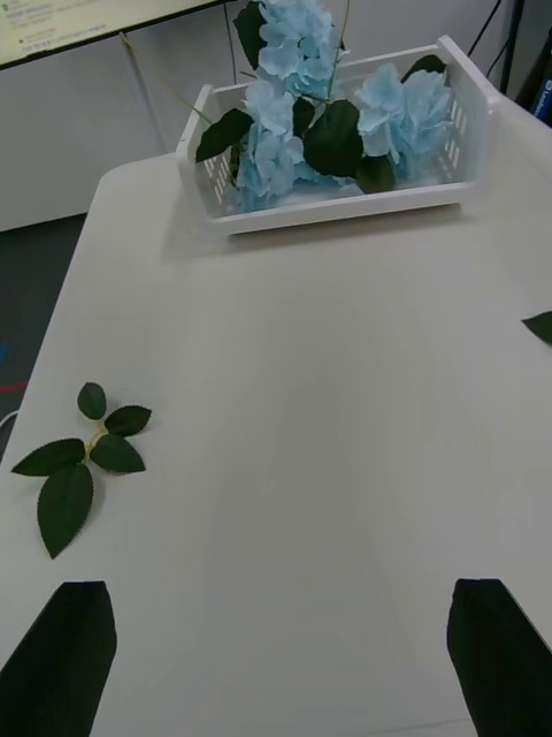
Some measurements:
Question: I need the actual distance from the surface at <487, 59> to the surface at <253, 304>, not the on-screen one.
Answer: 84.8 inches

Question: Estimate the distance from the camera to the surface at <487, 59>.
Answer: 76.7 inches

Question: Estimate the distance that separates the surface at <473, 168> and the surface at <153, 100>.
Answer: 75.1 inches

